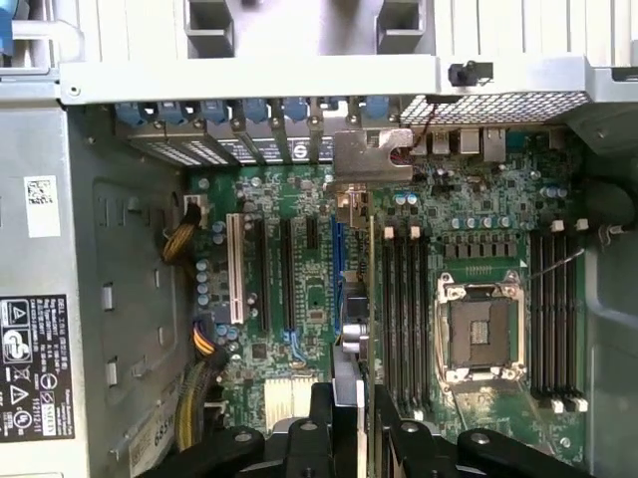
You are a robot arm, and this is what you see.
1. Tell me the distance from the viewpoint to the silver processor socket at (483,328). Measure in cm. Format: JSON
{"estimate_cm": 32.4}
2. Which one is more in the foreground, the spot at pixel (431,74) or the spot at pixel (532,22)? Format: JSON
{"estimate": "spot at pixel (431,74)"}
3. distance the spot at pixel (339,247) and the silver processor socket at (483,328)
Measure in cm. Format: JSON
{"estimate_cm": 13.9}
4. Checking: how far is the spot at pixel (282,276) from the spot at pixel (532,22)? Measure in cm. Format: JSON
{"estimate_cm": 31.2}
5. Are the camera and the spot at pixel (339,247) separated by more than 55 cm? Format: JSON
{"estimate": false}
